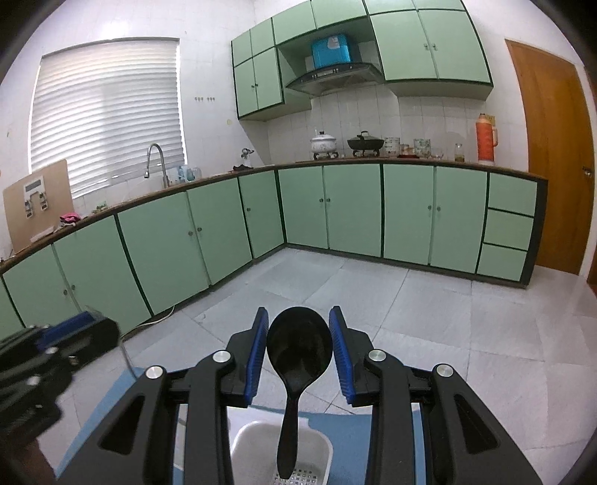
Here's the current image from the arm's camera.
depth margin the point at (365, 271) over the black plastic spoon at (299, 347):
59.4 in
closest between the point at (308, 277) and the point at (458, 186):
the point at (458, 186)
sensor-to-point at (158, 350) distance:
39.6 in
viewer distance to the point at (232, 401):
2.4 in
